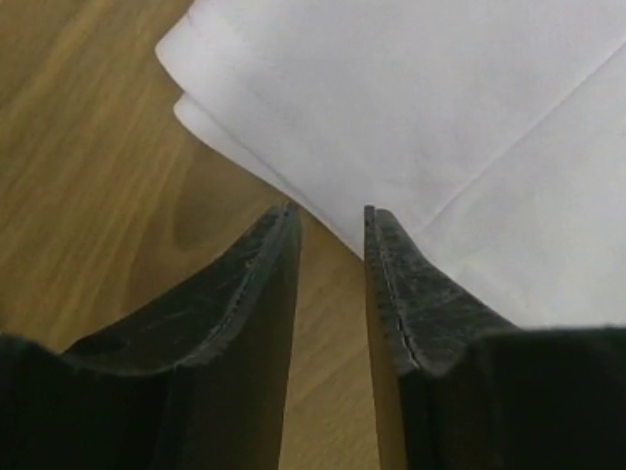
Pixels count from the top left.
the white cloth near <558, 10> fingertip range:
8 centimeters
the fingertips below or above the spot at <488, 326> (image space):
above
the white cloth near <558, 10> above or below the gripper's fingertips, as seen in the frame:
above
